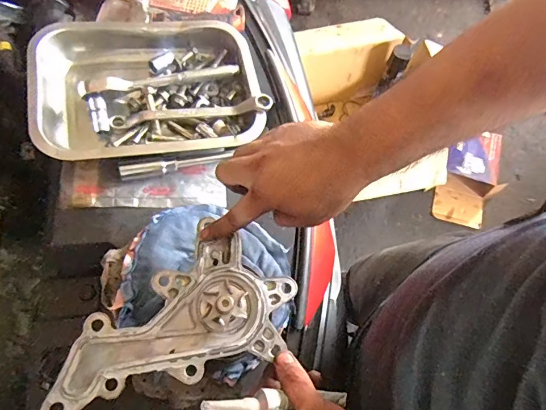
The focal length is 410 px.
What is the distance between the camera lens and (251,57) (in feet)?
1.759

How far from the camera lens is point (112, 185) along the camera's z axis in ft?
1.512

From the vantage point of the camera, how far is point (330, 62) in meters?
1.361

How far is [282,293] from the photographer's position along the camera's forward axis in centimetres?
38.2

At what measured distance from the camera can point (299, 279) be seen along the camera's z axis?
453 millimetres

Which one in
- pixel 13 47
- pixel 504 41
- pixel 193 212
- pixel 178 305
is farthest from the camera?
pixel 13 47

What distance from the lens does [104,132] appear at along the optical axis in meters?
0.474

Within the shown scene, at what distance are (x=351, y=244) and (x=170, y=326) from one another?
1.128 m

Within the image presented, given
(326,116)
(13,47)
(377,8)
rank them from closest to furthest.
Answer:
(13,47) → (326,116) → (377,8)

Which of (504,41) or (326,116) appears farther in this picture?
(326,116)

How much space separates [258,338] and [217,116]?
0.881 ft

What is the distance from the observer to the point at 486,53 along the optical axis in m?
0.289

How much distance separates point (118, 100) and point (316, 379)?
0.399 m

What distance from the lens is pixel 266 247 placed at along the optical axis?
457mm

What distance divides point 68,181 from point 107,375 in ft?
0.767

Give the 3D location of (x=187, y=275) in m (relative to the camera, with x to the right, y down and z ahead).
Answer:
(-0.078, 0.064, 0.371)

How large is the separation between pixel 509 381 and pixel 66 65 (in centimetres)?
54.1

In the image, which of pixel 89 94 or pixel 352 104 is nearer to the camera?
pixel 89 94

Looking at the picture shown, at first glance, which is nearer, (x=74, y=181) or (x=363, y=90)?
(x=74, y=181)

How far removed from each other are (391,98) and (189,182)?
0.872 feet

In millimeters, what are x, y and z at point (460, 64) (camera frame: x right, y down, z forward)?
(133, -100, 290)

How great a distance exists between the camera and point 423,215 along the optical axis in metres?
1.435

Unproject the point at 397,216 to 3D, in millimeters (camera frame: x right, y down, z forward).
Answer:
(436, 39, 1428)
